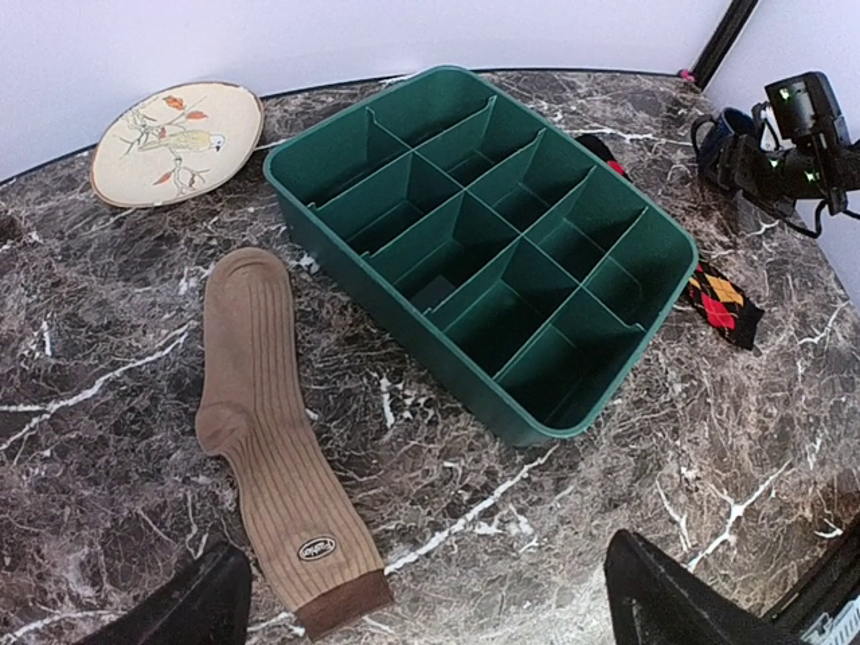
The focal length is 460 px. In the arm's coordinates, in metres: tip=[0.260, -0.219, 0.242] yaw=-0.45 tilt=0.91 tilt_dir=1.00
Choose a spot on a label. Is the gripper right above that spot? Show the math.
Label: at (316, 548)
Spot straight below the gripper: (381, 554)
Offset right in the image ≈ -0.045 m
Offset up in the image ≈ 0.002 m
Image right, in the arm's axes = (cos(yaw), sin(yaw)) = (cos(-0.45), sin(-0.45)) = (0.900, -0.435)
Image up, in the arm's axes = (-sin(yaw), cos(yaw)) = (0.435, 0.900)
Move = offset right * image right + offset up * image up = -0.045 * (0.900, -0.435) + 0.002 * (0.435, 0.900) = (-0.040, 0.021) m
New position = tip + move = (0.260, -0.219) + (-0.040, 0.021) = (0.220, -0.198) m
Length of the move = sqrt((-0.040)^2 + 0.021^2) = 0.045 m
Lined up (within 0.02 m)? 0.045 >= 0.02, so no
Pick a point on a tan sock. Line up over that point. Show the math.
Tan sock: at (262, 390)
Spot straight below the gripper: (381, 554)
Offset right in the image ≈ -0.092 m
Offset up in the image ≈ 0.117 m
Image right, in the arm's axes = (cos(yaw), sin(yaw)) = (cos(-0.45), sin(-0.45)) = (0.900, -0.435)
Image up, in the arm's axes = (-sin(yaw), cos(yaw)) = (0.435, 0.900)
Move = offset right * image right + offset up * image up = -0.092 * (0.900, -0.435) + 0.117 * (0.435, 0.900) = (-0.032, 0.145) m
New position = tip + move = (0.260, -0.219) + (-0.032, 0.145) = (0.228, -0.074) m
Length of the move = sqrt((-0.032)^2 + 0.145^2) = 0.148 m
Lined up before the move (within 0.02 m)? 0.148 >= 0.02, so no
